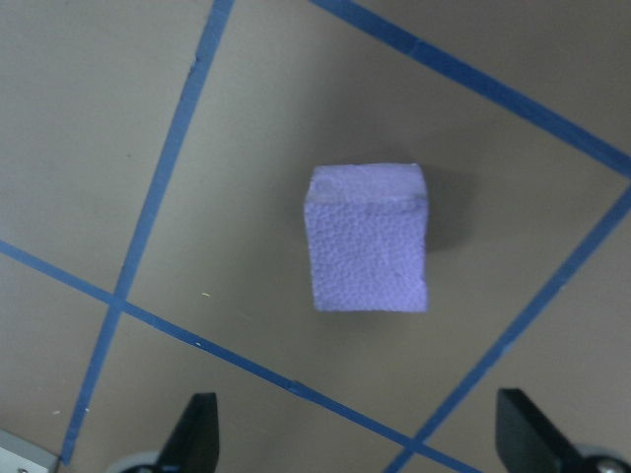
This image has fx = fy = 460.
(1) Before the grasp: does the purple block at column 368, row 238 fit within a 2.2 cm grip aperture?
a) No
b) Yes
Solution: a)
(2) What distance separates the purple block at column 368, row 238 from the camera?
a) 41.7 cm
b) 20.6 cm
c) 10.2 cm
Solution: b)
